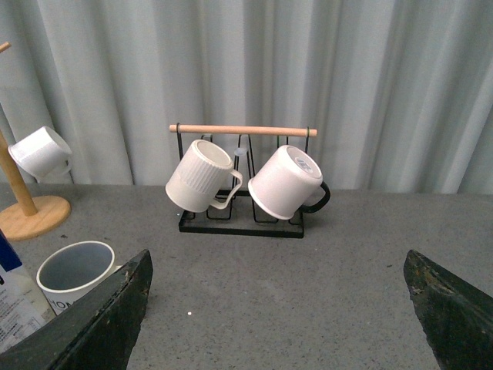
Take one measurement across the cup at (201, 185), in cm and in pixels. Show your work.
Physical size ≈ 11.4 cm
Edges: (186, 210), (224, 152)
Size in the image = √((224 − 186)² + (210 − 152)²) = 69 px
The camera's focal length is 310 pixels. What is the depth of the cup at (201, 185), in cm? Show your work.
Distance from the camera = focal length × physical size ÷ size in the image = 310 × 11.4 ÷ 69 = 51.2 cm
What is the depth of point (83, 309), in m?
0.070
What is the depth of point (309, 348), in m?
0.364
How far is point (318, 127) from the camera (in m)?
0.665
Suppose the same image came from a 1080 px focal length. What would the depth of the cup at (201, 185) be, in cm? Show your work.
Distance from the camera = focal length × physical size ÷ size in the image = 1080 × 11.4 ÷ 69 = 178.4 cm
